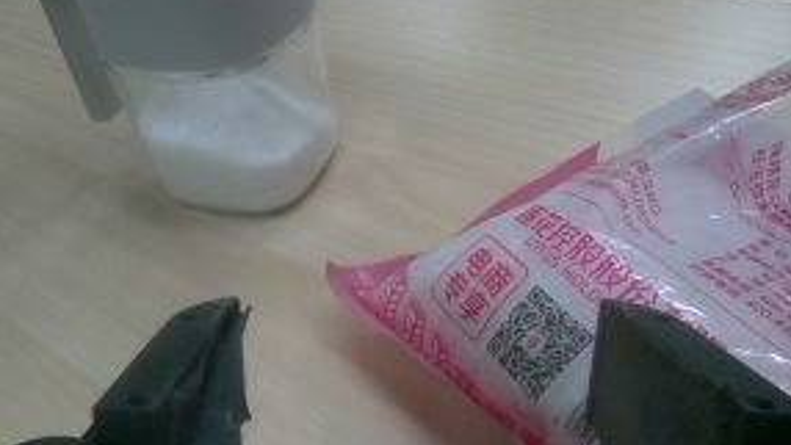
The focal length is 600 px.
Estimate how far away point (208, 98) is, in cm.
21.4
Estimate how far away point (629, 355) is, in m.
0.089
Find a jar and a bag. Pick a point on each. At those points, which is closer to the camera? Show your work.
Jar: at (219, 103), depth ≈ 21.7 cm
Bag: at (662, 269), depth ≈ 13.9 cm
Compare the depths: 13.9 < 21.7
Answer: bag
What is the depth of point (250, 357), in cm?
20.8
